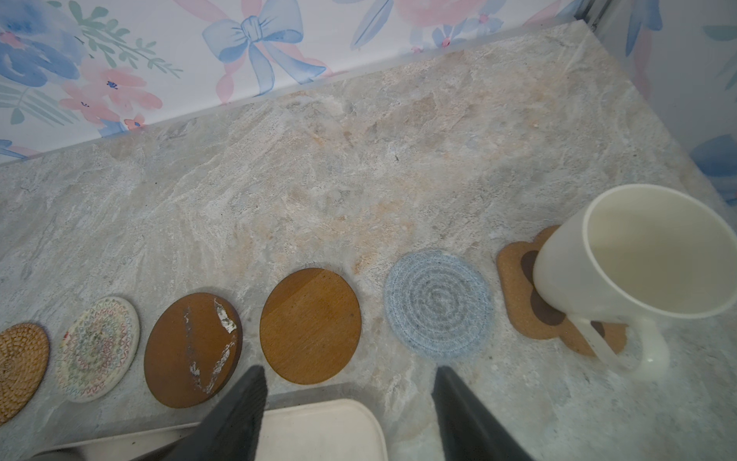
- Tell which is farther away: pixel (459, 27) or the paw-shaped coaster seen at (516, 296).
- pixel (459, 27)
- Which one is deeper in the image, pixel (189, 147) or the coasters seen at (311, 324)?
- pixel (189, 147)
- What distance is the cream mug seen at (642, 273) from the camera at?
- 230 mm
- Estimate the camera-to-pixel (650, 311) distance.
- 166 mm
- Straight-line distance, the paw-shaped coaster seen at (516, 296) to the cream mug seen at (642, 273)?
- 90 mm
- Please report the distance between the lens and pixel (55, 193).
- 383 mm
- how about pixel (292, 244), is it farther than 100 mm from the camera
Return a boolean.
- true
